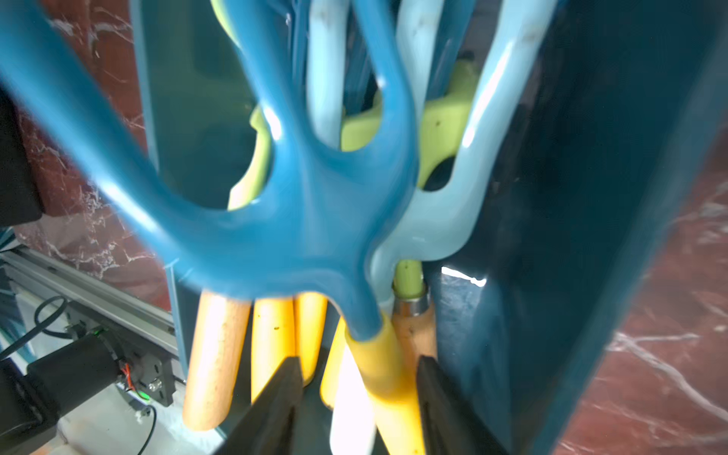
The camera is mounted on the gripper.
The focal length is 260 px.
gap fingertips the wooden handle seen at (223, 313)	2.7 inches
